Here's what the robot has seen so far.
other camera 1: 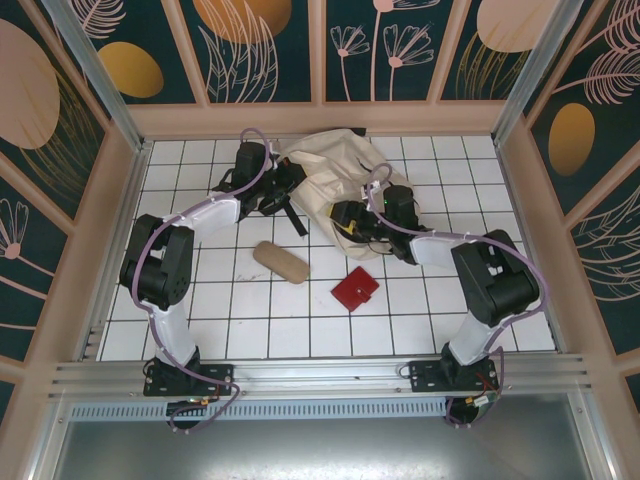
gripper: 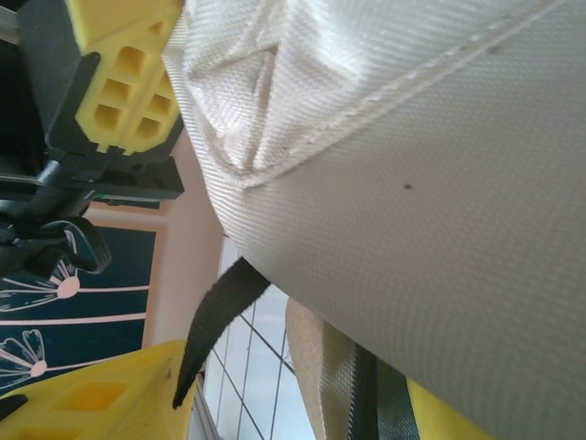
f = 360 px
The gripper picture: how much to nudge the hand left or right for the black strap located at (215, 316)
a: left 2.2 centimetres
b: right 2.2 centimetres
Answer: a
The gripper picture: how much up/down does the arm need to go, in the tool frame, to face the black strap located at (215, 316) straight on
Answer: up 0.9 centimetres
